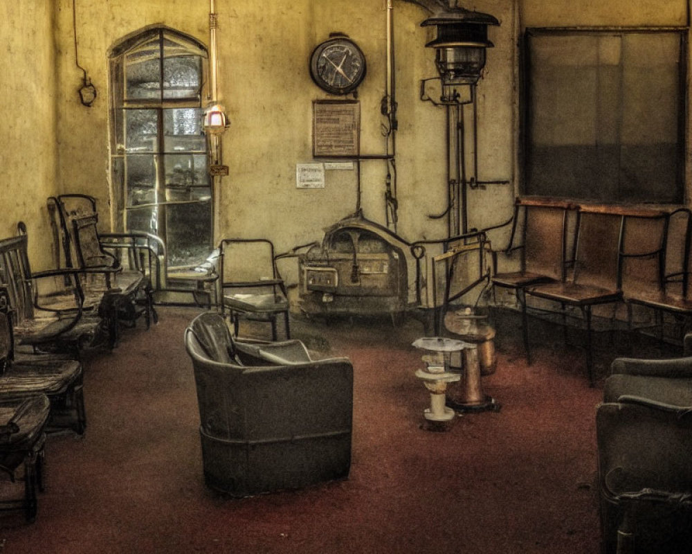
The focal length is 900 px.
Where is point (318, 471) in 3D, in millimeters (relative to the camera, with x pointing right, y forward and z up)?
(-139, 4586, -994)

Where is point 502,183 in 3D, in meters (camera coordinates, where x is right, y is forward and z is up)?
(1.44, 8.24, 0.86)

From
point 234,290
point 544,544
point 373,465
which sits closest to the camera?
point 544,544

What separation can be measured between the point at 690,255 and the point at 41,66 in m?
5.65

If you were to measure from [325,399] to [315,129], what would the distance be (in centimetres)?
438

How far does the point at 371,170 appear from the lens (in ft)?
27.7

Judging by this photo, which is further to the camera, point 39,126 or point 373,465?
point 39,126

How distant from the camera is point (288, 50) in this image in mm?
8398

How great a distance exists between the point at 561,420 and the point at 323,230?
3399 millimetres

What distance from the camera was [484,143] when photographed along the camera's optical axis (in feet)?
27.0

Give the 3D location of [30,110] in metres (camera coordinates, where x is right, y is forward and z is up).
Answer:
(-2.64, 7.52, 1.39)

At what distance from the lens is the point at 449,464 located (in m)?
4.92

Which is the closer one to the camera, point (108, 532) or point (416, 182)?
point (108, 532)

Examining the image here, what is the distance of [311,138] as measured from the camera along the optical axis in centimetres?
845

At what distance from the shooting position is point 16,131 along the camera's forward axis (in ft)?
23.3

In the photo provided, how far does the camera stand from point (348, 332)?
8188 mm

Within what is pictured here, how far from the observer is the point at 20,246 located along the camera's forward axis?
6.57 metres

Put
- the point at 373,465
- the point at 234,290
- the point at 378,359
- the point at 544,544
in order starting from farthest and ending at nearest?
the point at 234,290
the point at 378,359
the point at 373,465
the point at 544,544

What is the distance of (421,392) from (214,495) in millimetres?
2172

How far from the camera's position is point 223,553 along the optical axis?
387 centimetres

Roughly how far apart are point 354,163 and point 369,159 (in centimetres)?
14

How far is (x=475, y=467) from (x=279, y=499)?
111 cm

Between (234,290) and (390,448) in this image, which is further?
(234,290)
